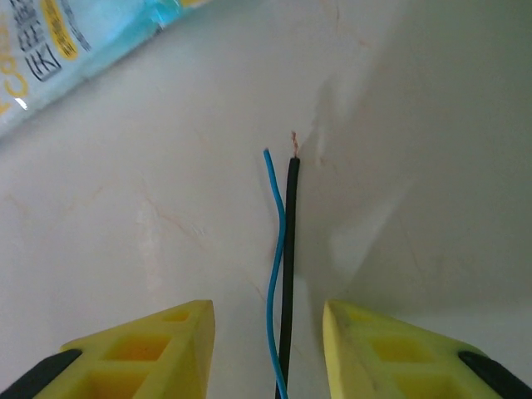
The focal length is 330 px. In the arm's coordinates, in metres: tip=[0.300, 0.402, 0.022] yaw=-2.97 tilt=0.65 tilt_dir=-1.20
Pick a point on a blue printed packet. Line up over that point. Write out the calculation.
Blue printed packet: at (66, 33)
Going straight down, the gripper lands at: (271, 312)
Gap right in the picture ≈ -0.068 m
Gap up in the picture ≈ 0.091 m
Picture right, in the arm's axes = (cos(yaw), sin(yaw)) = (cos(-2.97), sin(-2.97)) = (-0.985, -0.171)
Picture up, in the arm's axes = (-sin(yaw), cos(yaw)) = (0.171, -0.985)
Move = gap right × picture right + gap up × picture up = -0.068 × (-0.985, -0.171) + 0.091 × (0.171, -0.985) = (0.083, -0.078) m
New position = tip + move = (0.300, 0.402) + (0.083, -0.078) = (0.383, 0.324) m
Distance to move = √(0.083² + (-0.078)²) = 0.114 m
Lined up before the move (within 0.02 m)? 0.114 ≥ 0.02, so no
